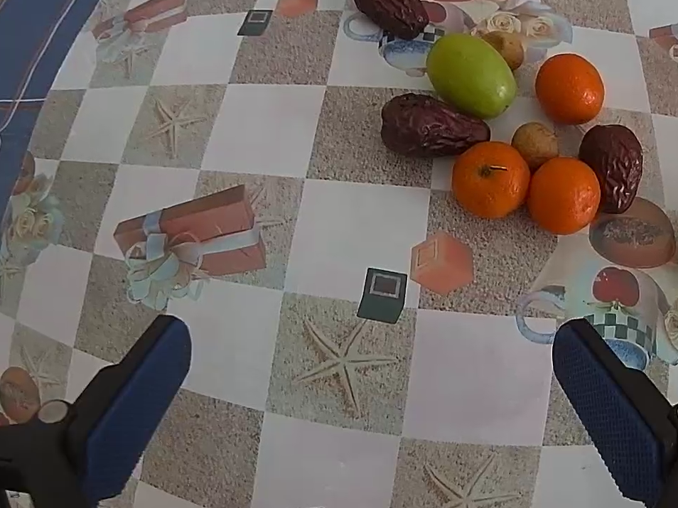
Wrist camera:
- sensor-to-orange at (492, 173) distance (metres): 0.189
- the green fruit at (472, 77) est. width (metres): 0.049
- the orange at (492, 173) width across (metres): 0.036
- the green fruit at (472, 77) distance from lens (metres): 0.208
